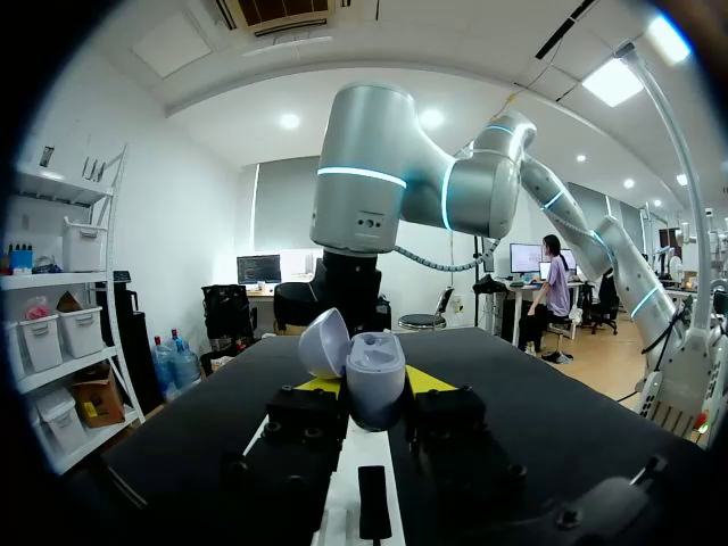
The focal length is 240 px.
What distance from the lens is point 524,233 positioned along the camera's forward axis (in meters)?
2.77

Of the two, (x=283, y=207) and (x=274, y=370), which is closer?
(x=274, y=370)

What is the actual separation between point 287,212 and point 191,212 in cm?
124.4

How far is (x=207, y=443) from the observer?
0.591 ft

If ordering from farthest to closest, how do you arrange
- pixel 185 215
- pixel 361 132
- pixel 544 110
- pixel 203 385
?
pixel 185 215
pixel 544 110
pixel 203 385
pixel 361 132

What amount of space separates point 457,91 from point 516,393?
225.5 cm

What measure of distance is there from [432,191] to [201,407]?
434 millimetres

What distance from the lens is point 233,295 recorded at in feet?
6.05

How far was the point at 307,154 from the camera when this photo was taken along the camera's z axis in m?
2.76

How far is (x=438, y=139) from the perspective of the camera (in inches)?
96.34

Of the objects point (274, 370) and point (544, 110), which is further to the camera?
point (544, 110)

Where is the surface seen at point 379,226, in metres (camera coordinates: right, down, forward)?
(0.004, -0.048, 0.224)

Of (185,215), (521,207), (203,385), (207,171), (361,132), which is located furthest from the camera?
(521,207)

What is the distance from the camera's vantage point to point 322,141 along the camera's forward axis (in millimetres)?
2475

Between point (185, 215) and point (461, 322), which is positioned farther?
point (461, 322)

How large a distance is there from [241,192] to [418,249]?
2.54 meters

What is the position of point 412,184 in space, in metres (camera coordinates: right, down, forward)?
(0.040, -0.101, 0.245)

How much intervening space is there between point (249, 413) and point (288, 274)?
275.3cm

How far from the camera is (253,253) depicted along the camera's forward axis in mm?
2846

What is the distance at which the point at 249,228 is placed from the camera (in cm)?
283.9

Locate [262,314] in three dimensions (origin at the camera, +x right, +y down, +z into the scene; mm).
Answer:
(-1355, 443, 2632)

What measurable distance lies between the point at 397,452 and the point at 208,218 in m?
2.98

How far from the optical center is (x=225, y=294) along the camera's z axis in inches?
70.78
